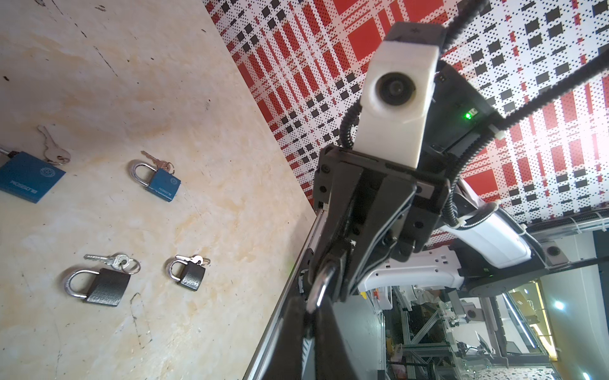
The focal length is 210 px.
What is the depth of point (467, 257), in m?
0.400
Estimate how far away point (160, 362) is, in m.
0.255
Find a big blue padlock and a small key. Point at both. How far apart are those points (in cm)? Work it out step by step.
Big blue padlock: pixel (163, 185), depth ≈ 31.1 cm
Small key: pixel (163, 165), depth ≈ 33.4 cm
Gap in the image plane ≈ 3.3 cm
Depth gap = 33.4 - 31.1 = 2.3 cm
Straight-line distance = √(gap in the image plane² + depth gap²) = √(3.3² + 2.3²) = 4.0 cm
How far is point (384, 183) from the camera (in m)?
0.143
